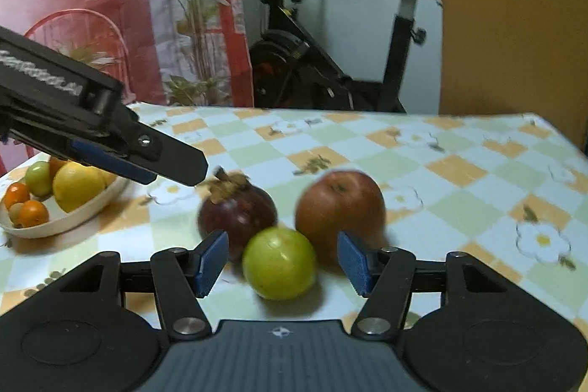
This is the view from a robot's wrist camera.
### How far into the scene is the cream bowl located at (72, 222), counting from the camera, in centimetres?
Somewhere near 25.3 cm.

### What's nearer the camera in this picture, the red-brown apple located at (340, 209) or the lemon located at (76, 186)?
The red-brown apple is closest.

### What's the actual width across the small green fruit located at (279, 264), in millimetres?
44 mm or so.

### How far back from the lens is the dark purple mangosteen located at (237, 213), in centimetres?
The depth is 20.0 cm.

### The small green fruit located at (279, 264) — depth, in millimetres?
Estimated at 169 mm.

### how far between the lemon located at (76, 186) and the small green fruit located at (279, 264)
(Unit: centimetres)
Approximately 21.5 cm.

